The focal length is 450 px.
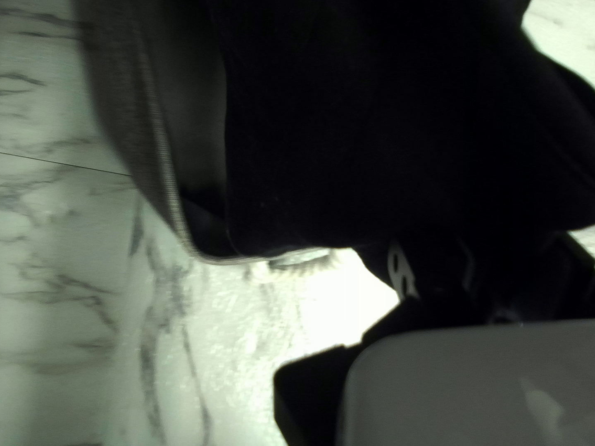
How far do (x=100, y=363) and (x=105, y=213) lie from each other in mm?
149

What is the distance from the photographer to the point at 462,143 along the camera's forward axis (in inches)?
5.24

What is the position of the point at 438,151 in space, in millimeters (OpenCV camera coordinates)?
(43, -22, 137)

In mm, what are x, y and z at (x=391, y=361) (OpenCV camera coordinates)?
(15, 22, 72)

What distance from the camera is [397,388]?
0.067m

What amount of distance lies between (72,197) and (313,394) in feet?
1.280

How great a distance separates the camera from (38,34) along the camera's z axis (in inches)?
15.45

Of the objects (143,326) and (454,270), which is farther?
(143,326)

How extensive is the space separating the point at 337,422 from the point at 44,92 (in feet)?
1.384

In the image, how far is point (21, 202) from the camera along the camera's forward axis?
15.72 inches

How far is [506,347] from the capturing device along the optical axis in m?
0.074

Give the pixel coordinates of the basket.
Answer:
(127,108)

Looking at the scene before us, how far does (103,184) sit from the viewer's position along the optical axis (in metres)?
0.418

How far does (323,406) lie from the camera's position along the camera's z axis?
0.088 meters

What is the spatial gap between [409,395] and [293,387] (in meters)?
0.032

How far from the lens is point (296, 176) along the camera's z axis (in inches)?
6.32

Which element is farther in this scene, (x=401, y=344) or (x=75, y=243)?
(x=75, y=243)

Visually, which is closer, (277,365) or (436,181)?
(436,181)
